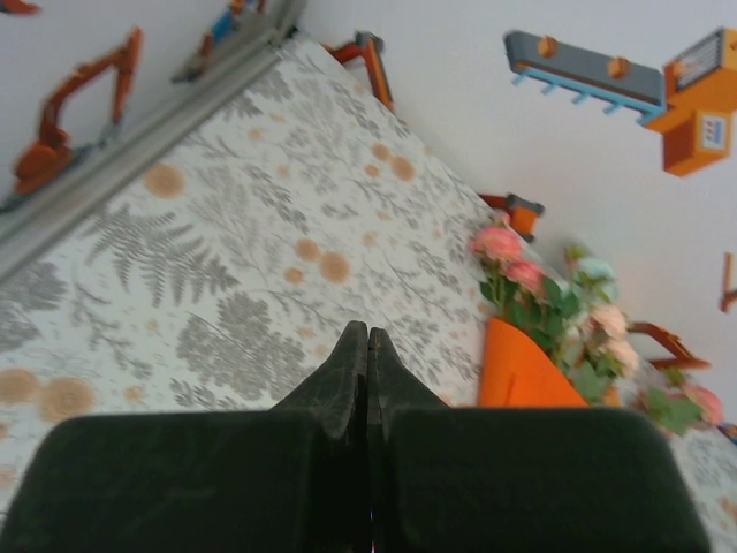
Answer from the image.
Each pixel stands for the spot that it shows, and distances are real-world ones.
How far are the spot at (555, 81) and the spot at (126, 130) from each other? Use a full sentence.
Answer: The vector from the spot at (555, 81) to the spot at (126, 130) has a length of 0.525 metres.
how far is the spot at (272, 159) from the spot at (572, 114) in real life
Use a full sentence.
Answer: A string stretched from the spot at (572, 114) to the spot at (272, 159) would measure 0.392 metres.
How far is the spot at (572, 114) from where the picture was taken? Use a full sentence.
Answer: The z-distance from the camera to the spot at (572, 114) is 0.581 metres.
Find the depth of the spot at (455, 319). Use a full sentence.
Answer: Measured from the camera, the spot at (455, 319) is 0.629 metres away.
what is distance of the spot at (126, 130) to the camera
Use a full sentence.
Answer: The distance from the camera to the spot at (126, 130) is 0.521 metres.
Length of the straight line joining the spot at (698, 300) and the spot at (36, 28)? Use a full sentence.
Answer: The real-world distance between the spot at (698, 300) and the spot at (36, 28) is approximately 0.859 metres.
